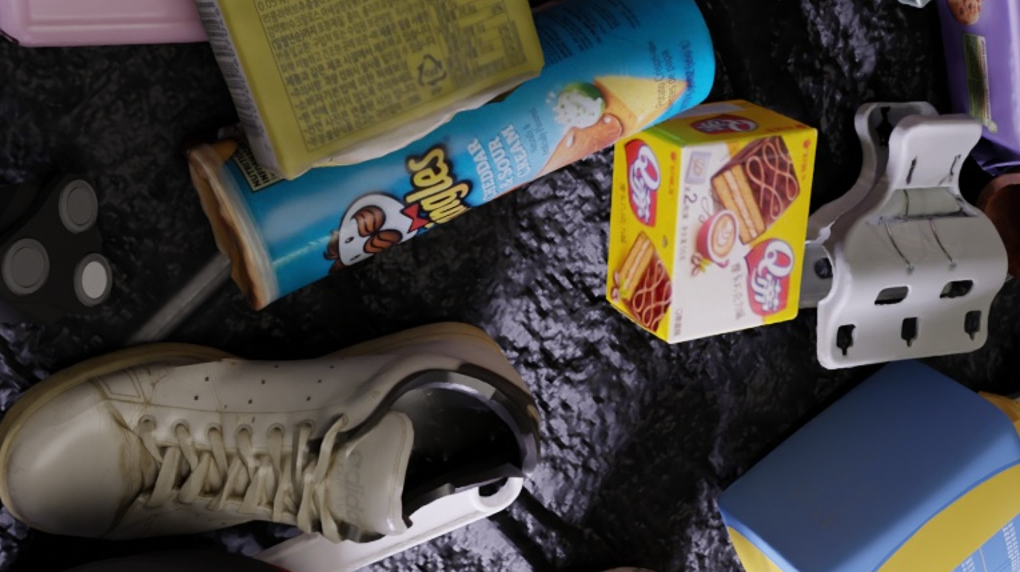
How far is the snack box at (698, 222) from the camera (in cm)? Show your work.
Edges: (710, 102), (710, 336)
Real size ~ 11.8 cm
Size in pixels = 336 - 102 = 234 px
Focal length ~ 1230 px
Distance = focal length * real size / size in pixels = 1230 * 11.8 / 234 = 62.0 cm
